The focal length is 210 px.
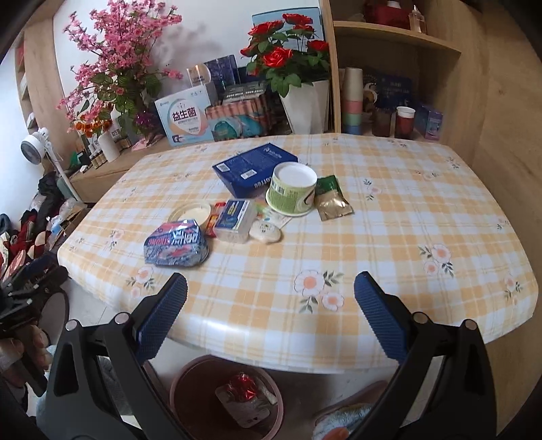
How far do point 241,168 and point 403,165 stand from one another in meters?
0.384

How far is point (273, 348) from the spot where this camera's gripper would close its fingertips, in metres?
0.136

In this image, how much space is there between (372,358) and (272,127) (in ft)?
2.468

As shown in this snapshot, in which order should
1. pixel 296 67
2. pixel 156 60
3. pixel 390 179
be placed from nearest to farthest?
pixel 390 179
pixel 296 67
pixel 156 60

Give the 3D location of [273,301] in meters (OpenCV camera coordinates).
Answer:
(0.002, 0.105, 0.245)

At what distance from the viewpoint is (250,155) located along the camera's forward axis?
455 mm

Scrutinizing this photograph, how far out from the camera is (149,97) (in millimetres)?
931

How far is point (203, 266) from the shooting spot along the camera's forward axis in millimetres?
299

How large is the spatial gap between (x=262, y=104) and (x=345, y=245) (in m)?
0.553

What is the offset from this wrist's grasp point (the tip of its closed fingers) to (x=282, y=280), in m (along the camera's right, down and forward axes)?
(0.013, 0.046, 0.136)

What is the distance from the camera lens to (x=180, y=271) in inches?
11.69

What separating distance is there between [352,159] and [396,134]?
29.6cm

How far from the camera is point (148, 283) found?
0.286m

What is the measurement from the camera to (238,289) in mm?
263

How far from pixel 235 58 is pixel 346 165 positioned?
2.550ft

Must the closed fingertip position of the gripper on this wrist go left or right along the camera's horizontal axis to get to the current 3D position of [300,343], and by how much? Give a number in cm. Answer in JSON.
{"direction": "right", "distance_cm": 3.1}

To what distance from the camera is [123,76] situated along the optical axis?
664mm

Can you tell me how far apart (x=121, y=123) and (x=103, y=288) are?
1.097m

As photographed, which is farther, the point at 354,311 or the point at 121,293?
the point at 121,293

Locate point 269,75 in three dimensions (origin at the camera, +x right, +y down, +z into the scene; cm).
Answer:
(-0.5, -40.2, 49.7)

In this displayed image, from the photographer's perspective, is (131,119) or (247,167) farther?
(131,119)

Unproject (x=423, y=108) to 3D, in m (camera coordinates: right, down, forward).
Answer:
(0.557, -0.400, 0.537)

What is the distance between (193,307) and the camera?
9.81 inches

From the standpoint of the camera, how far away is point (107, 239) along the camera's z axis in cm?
38.4

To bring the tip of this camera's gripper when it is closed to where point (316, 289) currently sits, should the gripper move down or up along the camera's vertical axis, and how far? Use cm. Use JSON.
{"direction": "down", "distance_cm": 5.5}

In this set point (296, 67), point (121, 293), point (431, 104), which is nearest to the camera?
point (121, 293)
